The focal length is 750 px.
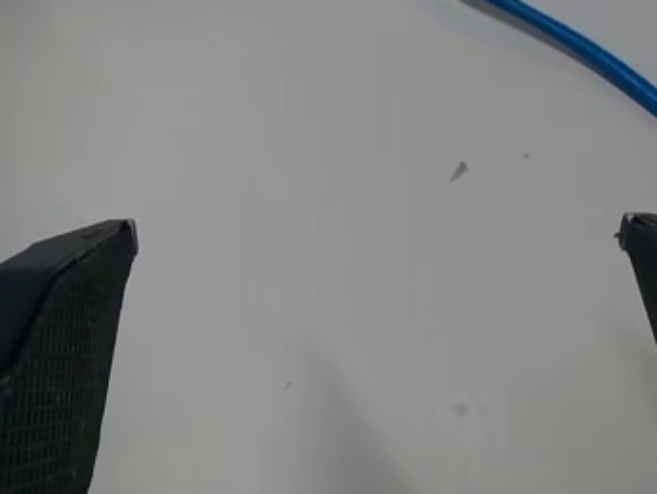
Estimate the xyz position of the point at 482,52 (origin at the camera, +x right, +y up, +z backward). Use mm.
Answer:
(46, 58, -220)

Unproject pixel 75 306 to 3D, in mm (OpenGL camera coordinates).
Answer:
(-27, -6, -79)

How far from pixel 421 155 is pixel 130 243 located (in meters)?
0.120

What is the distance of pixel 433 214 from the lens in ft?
0.654

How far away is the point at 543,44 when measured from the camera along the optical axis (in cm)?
21.8

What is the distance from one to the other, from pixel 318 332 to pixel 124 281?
9.2cm

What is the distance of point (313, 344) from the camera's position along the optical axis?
187mm

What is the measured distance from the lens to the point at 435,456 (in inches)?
6.71

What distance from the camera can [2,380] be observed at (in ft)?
0.207

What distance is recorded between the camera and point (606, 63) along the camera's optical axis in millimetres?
207

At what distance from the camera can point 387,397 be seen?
178 mm

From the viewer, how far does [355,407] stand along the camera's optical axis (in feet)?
0.586

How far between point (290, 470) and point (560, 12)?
0.152 meters

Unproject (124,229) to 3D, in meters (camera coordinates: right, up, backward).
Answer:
(-0.027, 0.002, -0.100)

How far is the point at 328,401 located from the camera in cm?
18.0
